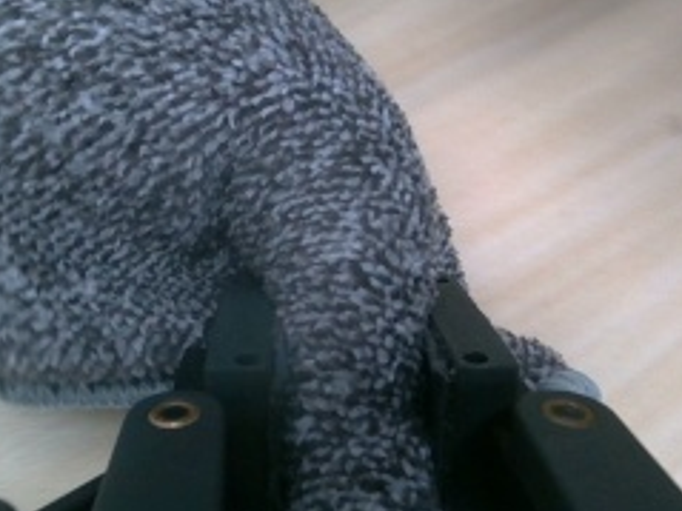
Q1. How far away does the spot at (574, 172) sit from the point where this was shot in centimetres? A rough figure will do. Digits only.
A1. 15

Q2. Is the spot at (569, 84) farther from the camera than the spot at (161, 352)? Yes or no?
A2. Yes.

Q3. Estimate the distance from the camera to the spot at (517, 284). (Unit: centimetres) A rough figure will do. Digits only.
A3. 14

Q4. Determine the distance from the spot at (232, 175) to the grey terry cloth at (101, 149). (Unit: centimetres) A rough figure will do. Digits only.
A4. 2

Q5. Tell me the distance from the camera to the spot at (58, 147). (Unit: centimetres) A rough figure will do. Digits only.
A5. 8

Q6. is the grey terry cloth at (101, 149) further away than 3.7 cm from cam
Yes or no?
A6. Yes.

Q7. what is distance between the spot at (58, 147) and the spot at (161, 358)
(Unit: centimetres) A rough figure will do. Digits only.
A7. 3

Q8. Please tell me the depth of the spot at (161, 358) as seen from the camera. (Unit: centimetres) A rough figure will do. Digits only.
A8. 8

